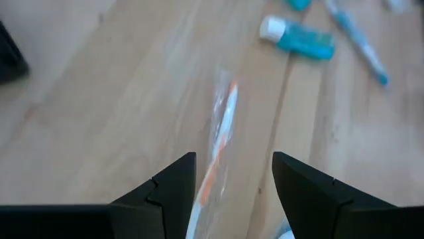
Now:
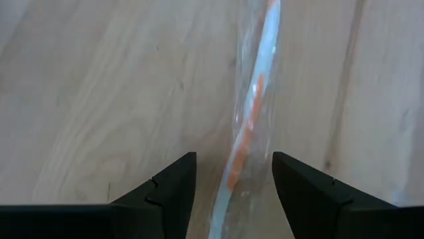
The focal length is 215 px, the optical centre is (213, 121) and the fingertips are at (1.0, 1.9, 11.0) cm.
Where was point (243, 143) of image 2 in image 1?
[211, 175]
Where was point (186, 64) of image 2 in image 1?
[177, 120]
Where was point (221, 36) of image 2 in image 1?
[200, 104]
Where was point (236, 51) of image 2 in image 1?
[210, 114]
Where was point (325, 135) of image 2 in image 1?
[259, 173]
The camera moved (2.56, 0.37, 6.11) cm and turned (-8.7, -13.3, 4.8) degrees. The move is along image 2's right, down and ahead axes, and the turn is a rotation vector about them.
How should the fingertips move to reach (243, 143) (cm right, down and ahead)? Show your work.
Same point in image 1: (211, 175)
Lens distortion: small
Corrected for the turn = (211, 175) rotated by (8.7, 13.3, -4.8) degrees = (264, 140)
Shift in x = 264 - 243 = 21 px
Pixels from centre = 264 - 213 = 51 px
Depth = (focal length · move right - pixels from centre · move ahead) / shift = (215 · 2.56 - 51 · 6.11) / 21 = (550.4 - 311.61) / 21 = 238.79 / 21 = 11.4 cm
Right of the camera = (x - centre x) · depth / focal length = (243 - 213) · 11.4 / 215 = 1.6 cm
Down from the camera = (y - centre y) · depth / focal length = (143 - 121) · 11.4 / 215 = 1.2 cm
From the fingertips = (right, down, depth) - fingertips = (1.6, 1.2, 11.4) - (1.0, 1.9, 11.0) = (0.6, -0.7, 0.4) cm
If I closed now, would that point be between the fingertips? maybe
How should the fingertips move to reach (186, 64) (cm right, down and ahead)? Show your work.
Same point in image 1: (177, 120)
Lens distortion: small
Corrected for the turn = (177, 120) rotated by (8.7, 13.3, -4.8) degrees = (226, 88)
Shift in x = 226 - 186 = 40 px
Pixels from centre = 226 - 213 = 13 px
Depth = (focal length · move right - pixels from centre · move ahead) / shift = (215 · 2.56 - 13 · 6.11) / 40 = (550.4 - 79.43) / 40 = 470.97 / 40 = 11.8 cm
Right of the camera = (x - centre x) · depth / focal length = (186 - 213) · 11.8 / 215 = -1.5 cm
Down from the camera = (y - centre y) · depth / focal length = (64 - 121) · 11.8 / 215 = -3.1 cm
From the fingertips = (right, down, depth) - fingertips = (-1.5, -3.1, 11.8) - (1.0, 1.9, 11.0) = (-2.5, -5.0, 0.8) cm
If I closed now, would that point be between the fingertips? no
